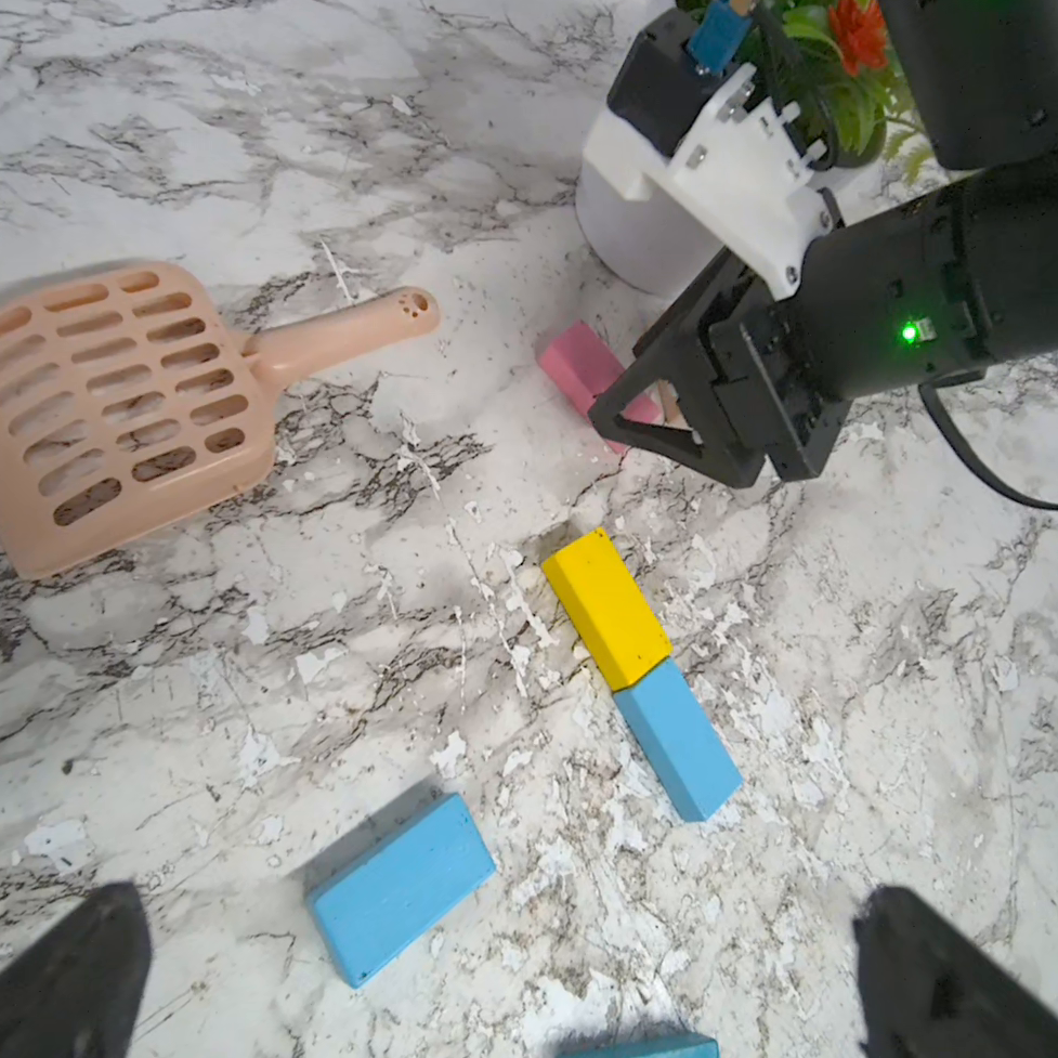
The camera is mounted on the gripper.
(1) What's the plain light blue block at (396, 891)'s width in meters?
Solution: Maybe 0.031 m.
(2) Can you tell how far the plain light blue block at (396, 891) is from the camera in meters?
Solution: The camera is 0.239 m from the plain light blue block at (396, 891).
